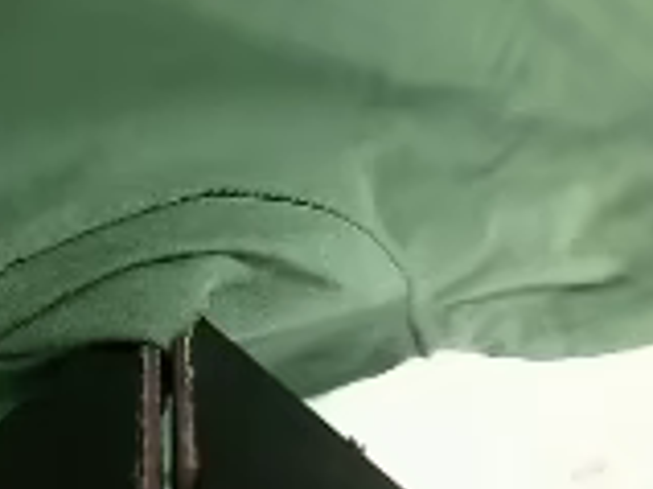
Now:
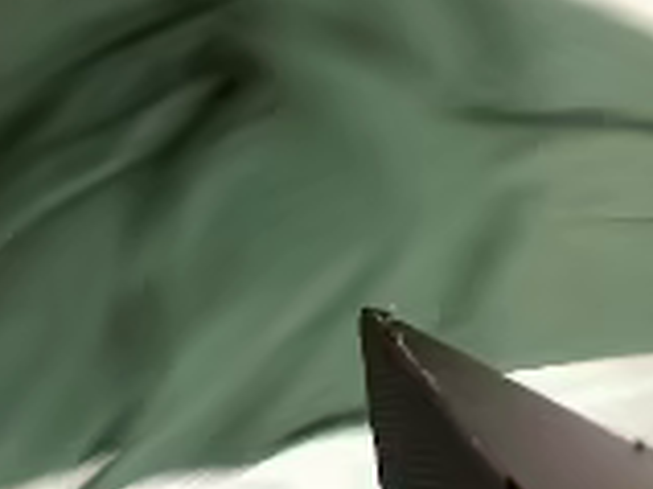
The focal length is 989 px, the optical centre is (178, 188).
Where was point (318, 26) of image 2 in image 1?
out of view
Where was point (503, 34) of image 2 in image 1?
out of view
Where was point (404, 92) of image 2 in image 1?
out of view
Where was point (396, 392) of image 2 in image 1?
on the gripper
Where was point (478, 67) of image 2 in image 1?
out of view
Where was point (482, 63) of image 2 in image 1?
out of view
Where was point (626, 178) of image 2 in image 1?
out of view
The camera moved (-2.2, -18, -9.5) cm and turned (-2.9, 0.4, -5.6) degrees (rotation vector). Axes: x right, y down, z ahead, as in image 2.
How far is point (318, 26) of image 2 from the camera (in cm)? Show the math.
Match in image 1: out of view, so can't triangulate
Depth by eye ~ 28.4 cm
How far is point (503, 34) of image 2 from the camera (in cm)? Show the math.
Match in image 1: out of view, so can't triangulate
Depth by eye ~ 34.7 cm
